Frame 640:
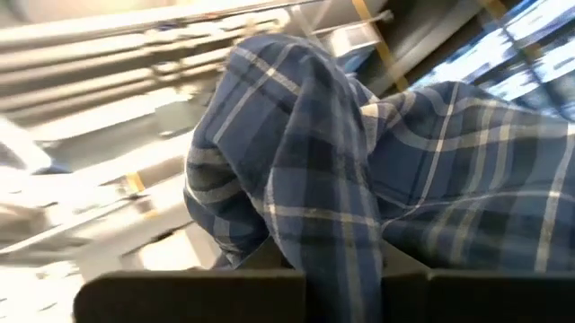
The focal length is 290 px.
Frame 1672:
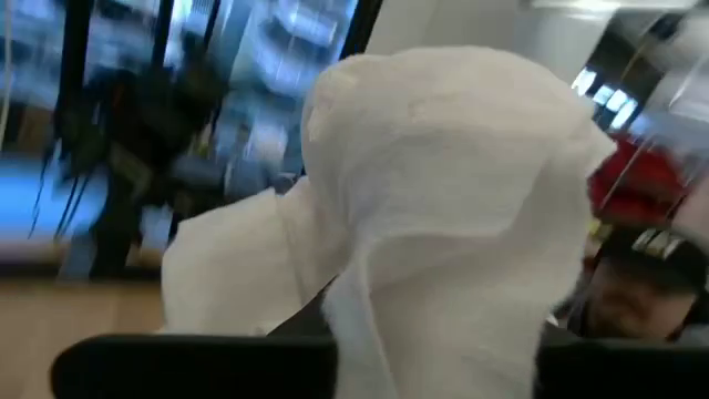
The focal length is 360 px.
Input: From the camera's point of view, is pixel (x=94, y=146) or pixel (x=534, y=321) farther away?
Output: pixel (x=94, y=146)
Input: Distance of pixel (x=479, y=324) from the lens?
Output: 63 millimetres
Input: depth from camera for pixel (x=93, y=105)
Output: 408 millimetres
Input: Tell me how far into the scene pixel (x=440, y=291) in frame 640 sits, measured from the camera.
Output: 34 millimetres
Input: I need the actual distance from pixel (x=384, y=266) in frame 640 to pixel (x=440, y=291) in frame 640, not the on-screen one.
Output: 26 millimetres
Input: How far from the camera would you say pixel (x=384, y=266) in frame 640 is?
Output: 60 millimetres
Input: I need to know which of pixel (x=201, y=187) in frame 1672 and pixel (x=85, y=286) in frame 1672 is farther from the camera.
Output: pixel (x=85, y=286) in frame 1672
